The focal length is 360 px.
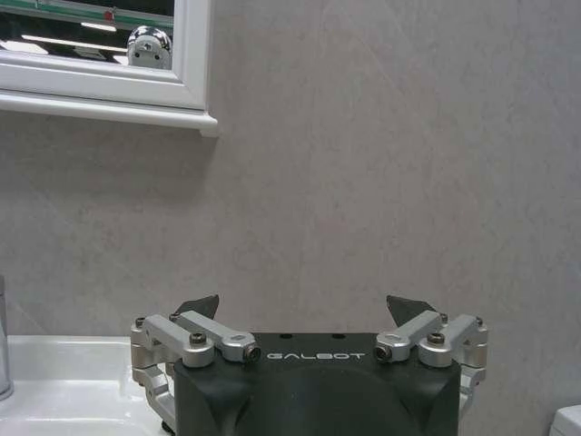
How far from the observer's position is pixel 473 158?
638 mm

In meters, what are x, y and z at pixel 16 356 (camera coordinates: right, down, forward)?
(-0.448, 0.227, 0.584)

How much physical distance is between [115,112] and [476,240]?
2.087 feet

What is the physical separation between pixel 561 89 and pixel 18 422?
3.414 ft

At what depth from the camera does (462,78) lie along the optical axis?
0.614 metres

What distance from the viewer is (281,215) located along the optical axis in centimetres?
61.4

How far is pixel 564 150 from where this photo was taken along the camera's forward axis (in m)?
0.657

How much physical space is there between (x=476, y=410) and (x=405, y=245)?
39.6 cm

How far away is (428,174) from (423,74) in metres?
0.171

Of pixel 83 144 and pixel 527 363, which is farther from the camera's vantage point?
pixel 527 363

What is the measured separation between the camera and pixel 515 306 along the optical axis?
27.33 inches

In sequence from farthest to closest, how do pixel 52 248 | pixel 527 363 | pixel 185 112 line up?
pixel 527 363
pixel 52 248
pixel 185 112

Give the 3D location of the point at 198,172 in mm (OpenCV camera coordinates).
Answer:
(-146, -79, 587)

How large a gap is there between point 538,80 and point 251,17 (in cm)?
51.6

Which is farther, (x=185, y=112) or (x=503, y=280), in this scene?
(x=503, y=280)

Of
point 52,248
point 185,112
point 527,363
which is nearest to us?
point 185,112

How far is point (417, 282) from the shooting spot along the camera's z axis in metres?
0.663

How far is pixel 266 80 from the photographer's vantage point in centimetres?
57.6

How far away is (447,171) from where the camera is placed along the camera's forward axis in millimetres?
636

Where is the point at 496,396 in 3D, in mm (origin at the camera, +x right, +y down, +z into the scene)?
(430, 363, 722)

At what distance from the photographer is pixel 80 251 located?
0.586 m

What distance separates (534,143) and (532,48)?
0.544ft
